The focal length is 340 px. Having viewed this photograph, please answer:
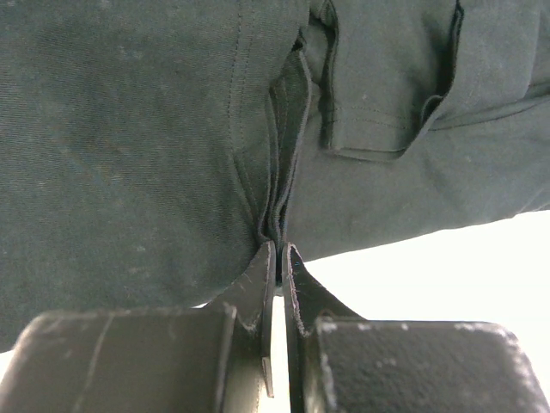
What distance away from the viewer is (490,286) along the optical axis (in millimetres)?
263

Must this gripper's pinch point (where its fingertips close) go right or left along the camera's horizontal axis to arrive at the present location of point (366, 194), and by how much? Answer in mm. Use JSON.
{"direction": "right", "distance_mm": 49}

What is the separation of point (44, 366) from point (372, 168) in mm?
176

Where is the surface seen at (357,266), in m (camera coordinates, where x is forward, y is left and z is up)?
(0.218, -0.048, -0.035)

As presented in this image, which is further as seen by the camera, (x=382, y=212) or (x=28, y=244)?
(x=382, y=212)

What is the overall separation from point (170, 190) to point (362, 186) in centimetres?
10.1

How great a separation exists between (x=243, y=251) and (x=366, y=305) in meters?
0.109

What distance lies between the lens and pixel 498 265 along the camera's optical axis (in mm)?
261

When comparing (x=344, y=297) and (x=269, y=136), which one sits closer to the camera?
(x=269, y=136)

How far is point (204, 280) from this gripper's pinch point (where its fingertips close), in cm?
3.9

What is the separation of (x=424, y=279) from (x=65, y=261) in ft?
0.714

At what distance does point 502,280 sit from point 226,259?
230 millimetres

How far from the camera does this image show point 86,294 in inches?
5.72

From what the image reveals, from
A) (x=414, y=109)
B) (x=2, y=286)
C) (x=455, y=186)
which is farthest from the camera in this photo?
(x=455, y=186)

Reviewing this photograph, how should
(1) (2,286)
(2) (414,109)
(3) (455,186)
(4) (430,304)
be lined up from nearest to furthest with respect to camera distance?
(1) (2,286)
(2) (414,109)
(3) (455,186)
(4) (430,304)

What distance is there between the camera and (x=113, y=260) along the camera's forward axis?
0.146 metres

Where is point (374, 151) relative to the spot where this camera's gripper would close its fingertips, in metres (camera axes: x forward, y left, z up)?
(0.028, -0.050, 0.050)

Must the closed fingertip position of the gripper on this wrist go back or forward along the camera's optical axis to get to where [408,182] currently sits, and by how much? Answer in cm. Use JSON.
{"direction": "forward", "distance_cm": 4.7}

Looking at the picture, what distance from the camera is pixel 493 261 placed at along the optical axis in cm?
25.8

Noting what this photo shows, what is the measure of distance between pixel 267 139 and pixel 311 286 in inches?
3.26

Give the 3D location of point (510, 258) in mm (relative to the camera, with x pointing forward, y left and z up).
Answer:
(263, -180, -37)

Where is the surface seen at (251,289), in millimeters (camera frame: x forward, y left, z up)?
(93, 8, -21)

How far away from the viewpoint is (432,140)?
0.641 ft

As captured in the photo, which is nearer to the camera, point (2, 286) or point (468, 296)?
point (2, 286)

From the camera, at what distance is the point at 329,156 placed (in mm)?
175

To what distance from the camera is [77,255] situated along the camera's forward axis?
0.468 ft

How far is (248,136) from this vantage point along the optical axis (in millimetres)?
153
